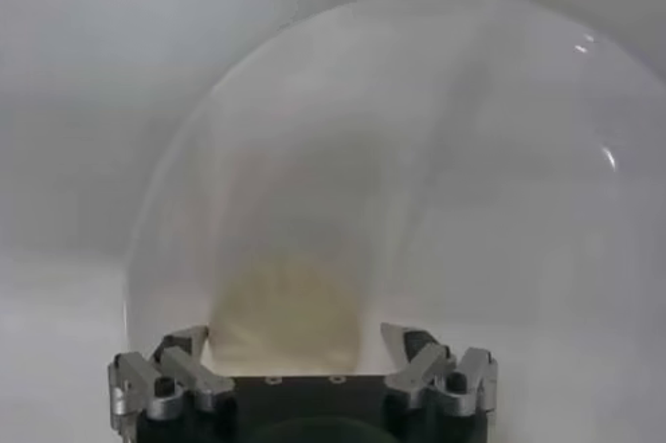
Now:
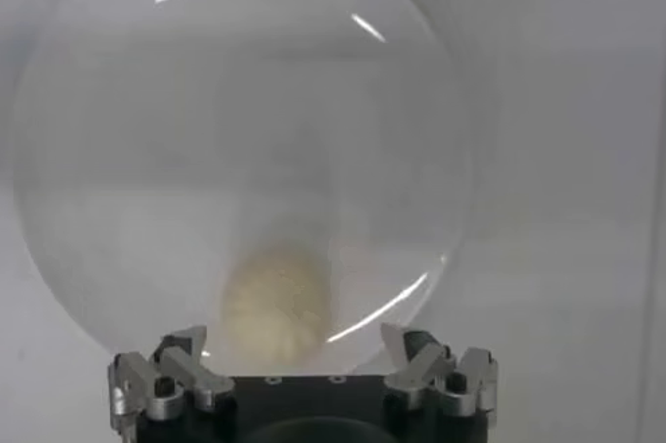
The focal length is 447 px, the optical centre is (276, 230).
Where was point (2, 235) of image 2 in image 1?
[97, 346]
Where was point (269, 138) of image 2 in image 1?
[458, 267]
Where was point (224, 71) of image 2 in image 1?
[413, 173]
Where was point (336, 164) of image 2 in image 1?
[544, 311]
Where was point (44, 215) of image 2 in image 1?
[155, 331]
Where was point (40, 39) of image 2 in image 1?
[184, 108]
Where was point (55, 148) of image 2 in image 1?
[182, 249]
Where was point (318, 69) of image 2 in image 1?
[540, 182]
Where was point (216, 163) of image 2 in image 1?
[384, 290]
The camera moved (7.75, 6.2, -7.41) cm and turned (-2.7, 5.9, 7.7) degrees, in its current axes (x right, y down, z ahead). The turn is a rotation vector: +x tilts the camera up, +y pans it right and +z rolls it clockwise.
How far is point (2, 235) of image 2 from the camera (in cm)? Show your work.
Match in image 1: (97, 346)
Lens distortion: small
Without the rotation = (97, 346) rotated by (2.7, -5.9, -7.7) degrees = (61, 355)
Shift in y = 355 − 235 = 120 px
Pixels from centre = 355 − 230 = 125 px
Depth = (focal length × move down − pixels from centre × move ahead) ÷ shift = (447 × 6.2 − 125 × (-7.41)) ÷ 120 = (2771.4 − (-926.25)) ÷ 120 = 3697.65 ÷ 120 = 30.8 cm
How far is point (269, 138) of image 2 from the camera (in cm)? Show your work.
Match in image 1: (458, 267)
Lens distortion: small
Without the rotation = (458, 267) rotated by (2.7, -5.9, -7.7) degrees = (408, 224)
Shift in x = 408 − 269 = 139 px
Pixels from centre = 408 − 276 = 132 px
Depth = (focal length × move right − pixels from centre × move ahead) ÷ shift = (447 × 7.75 − 132 × (-7.41)) ÷ 139 = (3464.25 − (-978.12)) ÷ 139 = 4442.37 ÷ 139 = 32.0 cm
